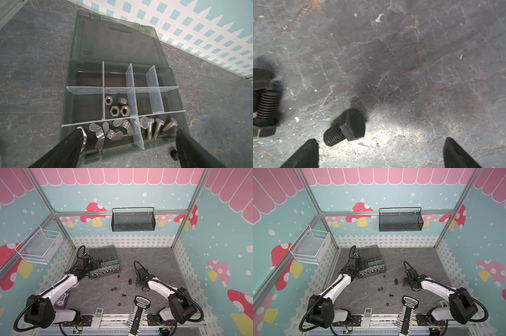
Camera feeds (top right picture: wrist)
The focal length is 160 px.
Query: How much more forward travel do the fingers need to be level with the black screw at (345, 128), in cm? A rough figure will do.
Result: 2cm
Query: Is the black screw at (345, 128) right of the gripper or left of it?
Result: left
